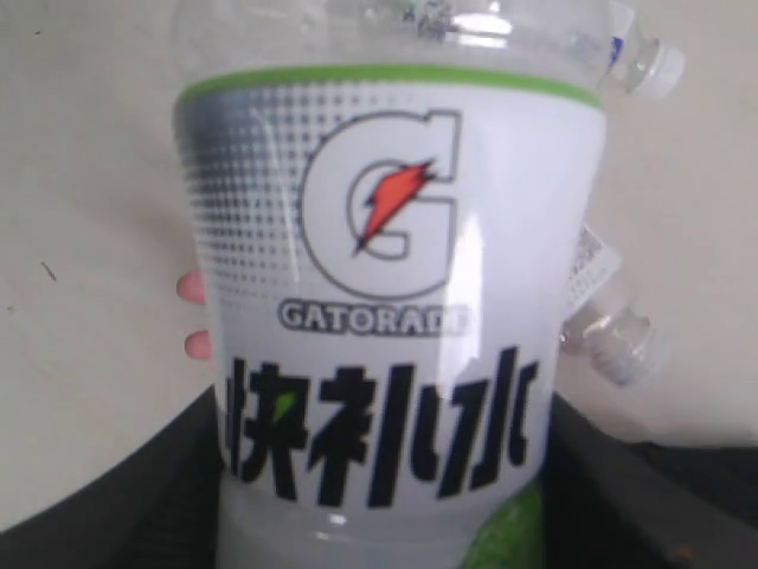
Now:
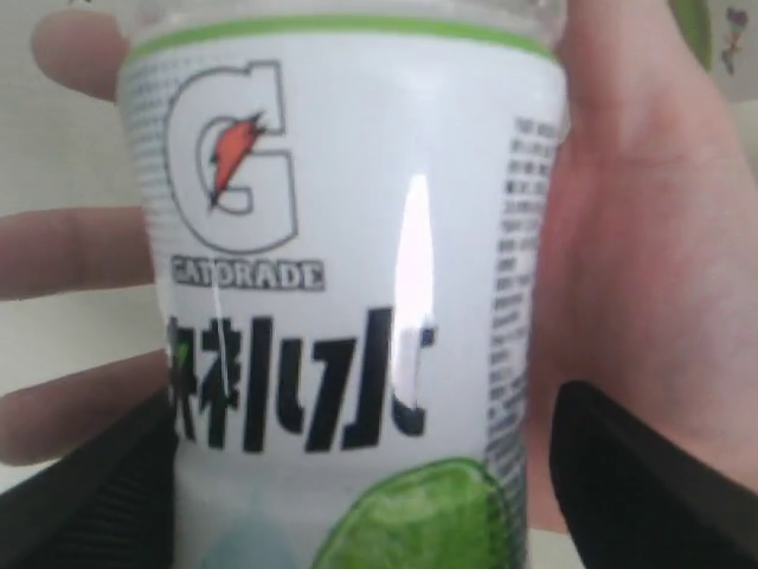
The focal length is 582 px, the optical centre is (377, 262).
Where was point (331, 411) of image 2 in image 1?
moved
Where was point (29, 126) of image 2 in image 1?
[146, 232]
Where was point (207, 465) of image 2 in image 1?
moved
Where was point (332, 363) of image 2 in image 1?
moved
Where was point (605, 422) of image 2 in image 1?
on the gripper
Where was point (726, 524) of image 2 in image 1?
on the gripper
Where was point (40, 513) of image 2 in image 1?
on the gripper
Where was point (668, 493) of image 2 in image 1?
on the gripper
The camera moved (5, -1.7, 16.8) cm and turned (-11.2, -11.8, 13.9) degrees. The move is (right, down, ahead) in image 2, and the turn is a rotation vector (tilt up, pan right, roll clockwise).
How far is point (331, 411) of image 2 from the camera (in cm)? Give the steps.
In image 1: it moved, so can't triangulate
Depth ≈ 7.7 cm
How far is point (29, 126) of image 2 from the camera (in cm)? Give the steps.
In image 1: (146, 232)
Lens distortion: small
Corrected for the turn = (146, 232) rotated by (11.2, 11.8, -13.9) degrees = (258, 162)
Parallax in x = 258 − 29 = 229 px
Pixels from centre = 258 − 377 = -119 px
Depth = (focal length × move right − pixels from centre × move ahead) / parallax = (582 × 5 − (-119) × 16.8) / 229 = (2910 − (-1999.2)) / 229 = 4909.2 / 229 = 21.4 cm
